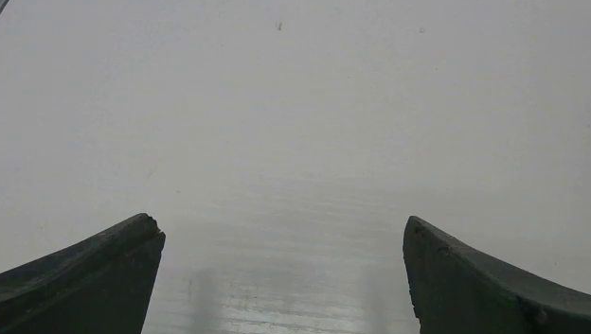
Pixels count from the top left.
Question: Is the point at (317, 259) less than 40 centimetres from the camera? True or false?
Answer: True

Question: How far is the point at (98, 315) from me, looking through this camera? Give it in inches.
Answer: 3.9 inches

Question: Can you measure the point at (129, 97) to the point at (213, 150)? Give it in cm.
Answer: 6.7 centimetres

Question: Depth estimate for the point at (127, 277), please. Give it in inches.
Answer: 4.6 inches

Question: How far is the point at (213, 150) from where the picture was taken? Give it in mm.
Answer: 227 millimetres

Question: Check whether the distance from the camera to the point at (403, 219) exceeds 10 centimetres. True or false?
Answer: True

